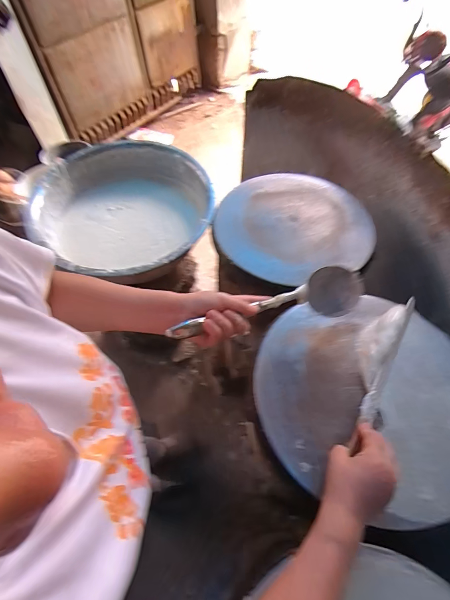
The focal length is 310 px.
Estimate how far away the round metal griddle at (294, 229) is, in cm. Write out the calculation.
Opposite edges: (212, 229), (375, 229)
Real span: about 40.0 cm
Apparent span = 375 - 212 = 163 px
Depth = focal length * real span / apparent span = 310 * 40.0 / 163 = 76.1 cm
